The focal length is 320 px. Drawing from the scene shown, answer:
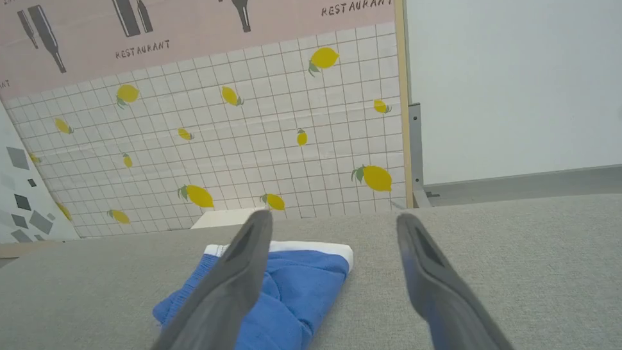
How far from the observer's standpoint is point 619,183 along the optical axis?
0.969m

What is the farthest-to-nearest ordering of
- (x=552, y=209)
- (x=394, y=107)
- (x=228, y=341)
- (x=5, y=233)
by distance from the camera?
(x=5, y=233), (x=394, y=107), (x=552, y=209), (x=228, y=341)

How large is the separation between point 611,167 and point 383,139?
80.8 cm

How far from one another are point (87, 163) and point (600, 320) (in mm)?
1321

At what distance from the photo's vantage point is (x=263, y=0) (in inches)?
32.01

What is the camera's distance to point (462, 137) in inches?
40.63

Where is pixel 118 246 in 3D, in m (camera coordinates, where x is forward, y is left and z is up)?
(0.508, 0.308, -0.115)

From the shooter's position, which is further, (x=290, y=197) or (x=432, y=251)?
(x=290, y=197)

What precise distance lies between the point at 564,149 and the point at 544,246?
91.8 centimetres

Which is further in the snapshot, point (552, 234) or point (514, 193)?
point (514, 193)

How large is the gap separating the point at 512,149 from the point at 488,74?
26.3 centimetres

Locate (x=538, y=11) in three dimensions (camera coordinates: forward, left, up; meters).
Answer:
(0.869, -0.642, 0.461)

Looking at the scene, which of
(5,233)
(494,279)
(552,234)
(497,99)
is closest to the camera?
(494,279)

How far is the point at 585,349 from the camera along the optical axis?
19.8 centimetres

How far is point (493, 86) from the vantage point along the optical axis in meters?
0.959

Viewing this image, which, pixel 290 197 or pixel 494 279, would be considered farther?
pixel 290 197

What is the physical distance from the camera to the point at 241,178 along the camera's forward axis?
1.022m

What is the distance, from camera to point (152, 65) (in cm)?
92.2

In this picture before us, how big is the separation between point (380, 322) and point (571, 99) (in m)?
1.066

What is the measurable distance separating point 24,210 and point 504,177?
5.907ft

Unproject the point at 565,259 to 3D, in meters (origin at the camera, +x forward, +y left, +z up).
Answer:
(0.280, -0.240, -0.080)

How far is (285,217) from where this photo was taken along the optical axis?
1050 millimetres

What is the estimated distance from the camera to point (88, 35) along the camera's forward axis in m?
0.915
